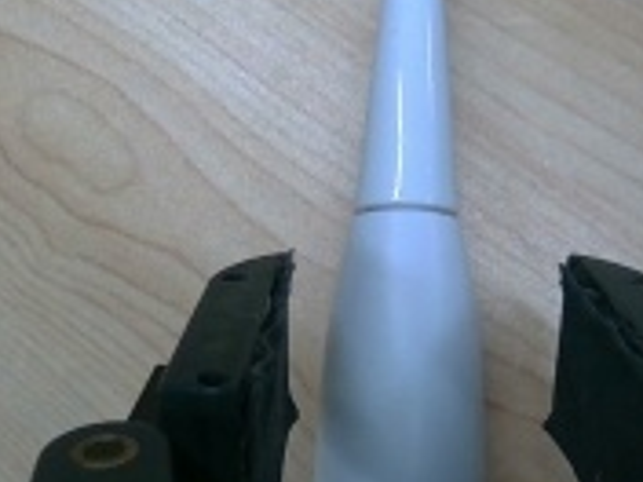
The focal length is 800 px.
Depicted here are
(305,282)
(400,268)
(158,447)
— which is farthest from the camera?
(305,282)

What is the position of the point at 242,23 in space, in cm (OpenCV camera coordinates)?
(-1.4, -3.8, 14.1)

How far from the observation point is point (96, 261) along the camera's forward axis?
138 mm

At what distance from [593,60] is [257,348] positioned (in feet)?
0.28

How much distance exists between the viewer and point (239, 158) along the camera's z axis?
137 mm

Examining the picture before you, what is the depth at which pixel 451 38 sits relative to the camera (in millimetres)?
136

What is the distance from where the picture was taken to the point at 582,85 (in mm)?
132

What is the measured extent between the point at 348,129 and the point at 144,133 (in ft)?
0.12

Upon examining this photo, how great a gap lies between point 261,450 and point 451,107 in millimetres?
64

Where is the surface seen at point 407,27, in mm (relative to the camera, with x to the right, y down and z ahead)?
(13, -32, 120)

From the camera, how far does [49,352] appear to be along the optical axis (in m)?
0.14

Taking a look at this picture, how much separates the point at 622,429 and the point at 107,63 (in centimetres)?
10.7

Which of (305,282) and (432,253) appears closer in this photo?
(432,253)

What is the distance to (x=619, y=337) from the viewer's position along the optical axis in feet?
0.26

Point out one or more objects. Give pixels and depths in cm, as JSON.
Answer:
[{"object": "toothbrush", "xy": [400, 377], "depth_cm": 10.7}]

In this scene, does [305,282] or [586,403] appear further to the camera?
[305,282]

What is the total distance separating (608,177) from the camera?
129 millimetres

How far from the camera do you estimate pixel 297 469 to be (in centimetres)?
11.9
